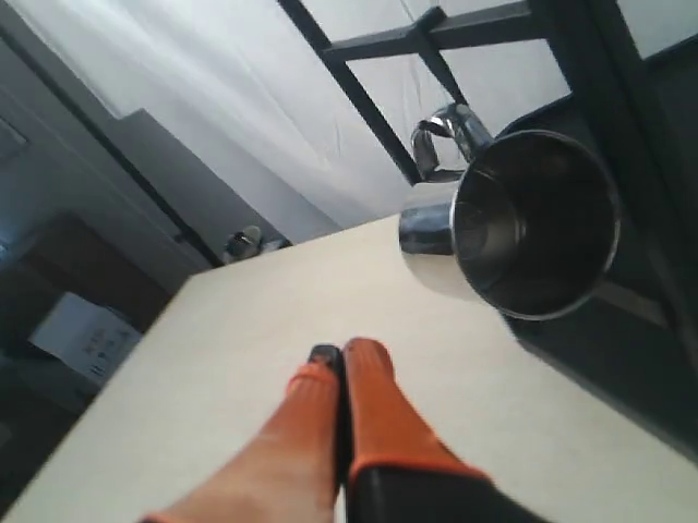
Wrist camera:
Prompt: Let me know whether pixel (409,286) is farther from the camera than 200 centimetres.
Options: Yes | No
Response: No

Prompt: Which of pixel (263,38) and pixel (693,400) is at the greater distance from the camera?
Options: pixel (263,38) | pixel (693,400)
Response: pixel (263,38)

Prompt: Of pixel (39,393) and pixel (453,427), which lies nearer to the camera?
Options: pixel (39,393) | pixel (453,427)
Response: pixel (453,427)

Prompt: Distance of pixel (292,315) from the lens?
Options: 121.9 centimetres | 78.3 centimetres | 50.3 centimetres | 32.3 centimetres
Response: 78.3 centimetres

